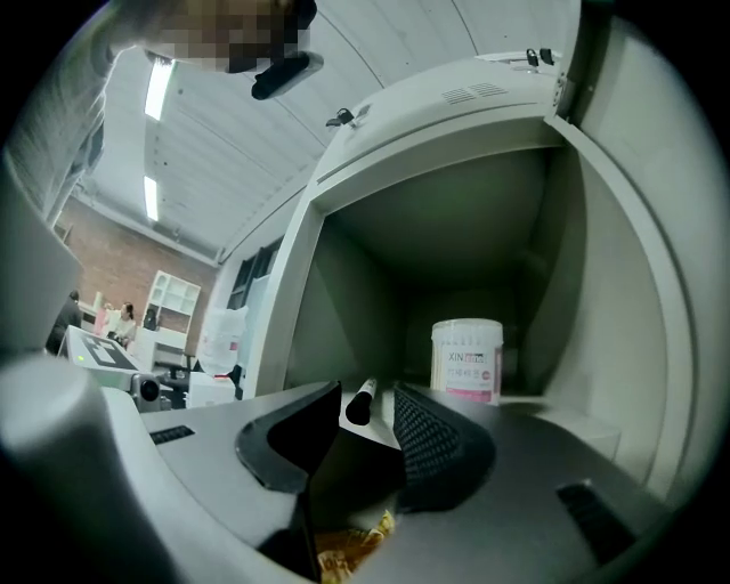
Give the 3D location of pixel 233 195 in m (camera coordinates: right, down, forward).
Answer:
(-1.805, -1.377, 1.828)

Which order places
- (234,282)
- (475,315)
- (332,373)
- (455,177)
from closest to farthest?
(455,177) → (332,373) → (475,315) → (234,282)

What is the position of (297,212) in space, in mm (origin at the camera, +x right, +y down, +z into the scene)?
(-85, -104, 196)

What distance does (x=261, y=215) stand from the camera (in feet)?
6.89

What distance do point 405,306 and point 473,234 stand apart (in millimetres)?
282

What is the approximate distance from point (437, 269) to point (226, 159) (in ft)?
7.95

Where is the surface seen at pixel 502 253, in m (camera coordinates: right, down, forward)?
(0.245, -0.075, 0.255)

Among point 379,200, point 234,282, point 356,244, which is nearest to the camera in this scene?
point 379,200

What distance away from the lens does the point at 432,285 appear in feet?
1.40

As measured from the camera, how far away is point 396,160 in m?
0.13

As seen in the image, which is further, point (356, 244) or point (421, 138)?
point (356, 244)

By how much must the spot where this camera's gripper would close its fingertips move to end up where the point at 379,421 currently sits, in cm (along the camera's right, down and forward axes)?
(1.8, 4.4, 0.9)

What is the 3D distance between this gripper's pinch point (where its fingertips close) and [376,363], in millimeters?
248

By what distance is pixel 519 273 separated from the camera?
0.972ft

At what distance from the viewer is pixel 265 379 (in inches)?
5.18

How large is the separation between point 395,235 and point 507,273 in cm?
26.6

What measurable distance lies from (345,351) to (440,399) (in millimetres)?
203

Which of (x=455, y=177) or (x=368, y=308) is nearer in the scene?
(x=455, y=177)

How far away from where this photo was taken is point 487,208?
0.584 feet

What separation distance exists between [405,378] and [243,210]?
9.812 feet

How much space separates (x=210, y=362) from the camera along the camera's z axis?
0.83 meters

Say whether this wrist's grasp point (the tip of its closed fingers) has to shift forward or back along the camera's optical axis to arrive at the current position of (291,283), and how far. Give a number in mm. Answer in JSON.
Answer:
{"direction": "forward", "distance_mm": 57}

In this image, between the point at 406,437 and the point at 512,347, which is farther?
the point at 512,347

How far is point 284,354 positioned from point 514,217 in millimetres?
324

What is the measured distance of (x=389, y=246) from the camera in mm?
300

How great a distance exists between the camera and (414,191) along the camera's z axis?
0.589 ft

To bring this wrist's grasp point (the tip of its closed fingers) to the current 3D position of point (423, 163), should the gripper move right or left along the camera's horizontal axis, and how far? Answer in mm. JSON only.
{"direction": "right", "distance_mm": 58}
